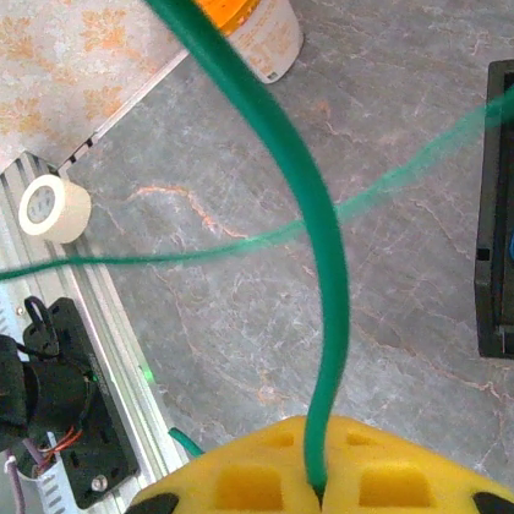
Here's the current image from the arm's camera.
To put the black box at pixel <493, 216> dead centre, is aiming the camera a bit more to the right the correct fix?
yes
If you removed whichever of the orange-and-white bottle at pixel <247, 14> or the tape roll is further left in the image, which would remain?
the orange-and-white bottle
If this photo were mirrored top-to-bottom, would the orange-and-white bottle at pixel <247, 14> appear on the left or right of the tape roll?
right
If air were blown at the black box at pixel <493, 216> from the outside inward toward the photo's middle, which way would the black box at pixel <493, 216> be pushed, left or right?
left
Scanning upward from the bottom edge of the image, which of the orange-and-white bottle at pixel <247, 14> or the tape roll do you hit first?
the tape roll
